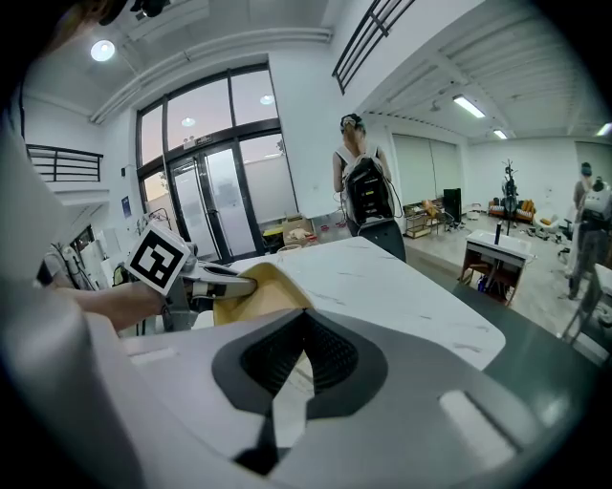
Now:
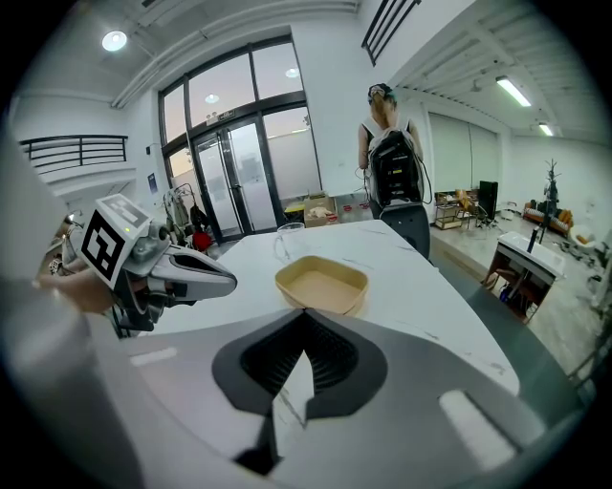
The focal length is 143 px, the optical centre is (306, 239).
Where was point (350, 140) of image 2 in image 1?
[323, 164]
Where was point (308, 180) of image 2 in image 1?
[284, 203]
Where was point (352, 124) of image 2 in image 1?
[325, 149]
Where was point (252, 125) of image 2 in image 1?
[229, 150]
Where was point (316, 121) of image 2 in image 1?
[291, 146]
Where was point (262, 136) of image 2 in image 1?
[239, 160]
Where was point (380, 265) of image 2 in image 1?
[369, 275]
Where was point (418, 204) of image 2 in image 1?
[390, 219]
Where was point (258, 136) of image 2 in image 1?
[235, 160]
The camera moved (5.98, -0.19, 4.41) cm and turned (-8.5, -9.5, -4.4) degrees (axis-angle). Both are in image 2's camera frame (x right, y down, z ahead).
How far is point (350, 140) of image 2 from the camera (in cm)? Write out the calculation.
Match in image 1: (323, 164)
Lens distortion: too large to triangulate
Depth by eye: about 215.9 cm
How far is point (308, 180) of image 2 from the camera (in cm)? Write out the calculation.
Match in image 1: (284, 203)
Lens distortion: small
Without the rotation = (284, 203) rotated by (8.5, 9.5, 4.4) degrees = (311, 179)
Shift in x = 311 - 308 = 3 px, too small to triangulate
Depth by eye: about 267.1 cm
